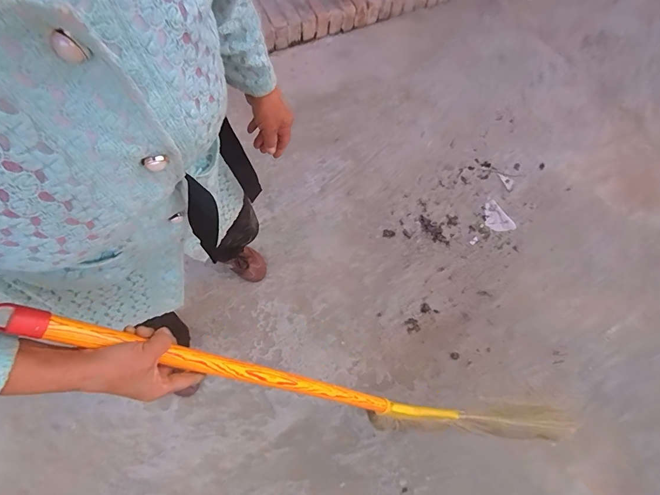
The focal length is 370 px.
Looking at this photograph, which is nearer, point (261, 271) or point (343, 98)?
point (261, 271)

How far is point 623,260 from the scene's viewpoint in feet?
4.158

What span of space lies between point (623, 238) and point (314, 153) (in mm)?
1037

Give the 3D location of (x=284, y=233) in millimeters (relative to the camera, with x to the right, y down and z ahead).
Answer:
(-158, -47, 1261)

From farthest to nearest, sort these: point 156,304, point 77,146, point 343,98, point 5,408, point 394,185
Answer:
point 343,98
point 394,185
point 5,408
point 156,304
point 77,146

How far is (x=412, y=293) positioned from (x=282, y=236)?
0.458 meters

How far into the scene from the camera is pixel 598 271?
4.135 ft

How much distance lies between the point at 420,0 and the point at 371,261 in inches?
46.50

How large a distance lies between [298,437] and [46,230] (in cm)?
96.8

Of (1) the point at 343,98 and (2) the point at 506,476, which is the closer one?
(2) the point at 506,476

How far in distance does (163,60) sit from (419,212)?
1.191 m

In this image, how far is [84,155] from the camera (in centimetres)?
18.9

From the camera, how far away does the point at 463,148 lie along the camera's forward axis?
143.6 centimetres

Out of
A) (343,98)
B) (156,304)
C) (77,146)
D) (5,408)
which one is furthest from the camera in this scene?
(343,98)

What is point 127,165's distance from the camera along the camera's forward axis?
219 millimetres

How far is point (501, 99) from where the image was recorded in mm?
1404

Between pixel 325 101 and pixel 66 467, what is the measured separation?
1.469 m

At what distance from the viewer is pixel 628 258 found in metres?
1.270

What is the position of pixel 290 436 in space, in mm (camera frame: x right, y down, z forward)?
(-113, 517, 1015)

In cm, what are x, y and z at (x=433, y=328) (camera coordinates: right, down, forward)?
(30.8, 24.6, 118.0)

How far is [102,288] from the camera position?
1.574 feet

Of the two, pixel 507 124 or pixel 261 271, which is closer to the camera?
pixel 261 271

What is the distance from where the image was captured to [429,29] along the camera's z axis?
1616 mm
